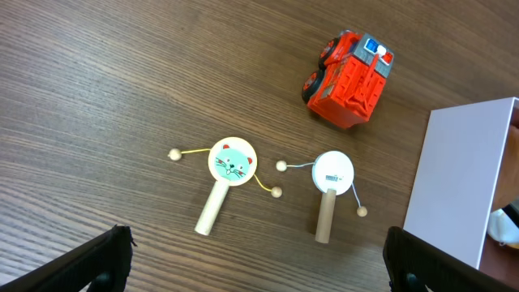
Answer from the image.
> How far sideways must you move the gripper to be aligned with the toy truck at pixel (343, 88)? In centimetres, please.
Maybe 7.5 centimetres to the right.
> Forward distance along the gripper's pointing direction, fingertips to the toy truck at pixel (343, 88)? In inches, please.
Around 6.5 inches to go.
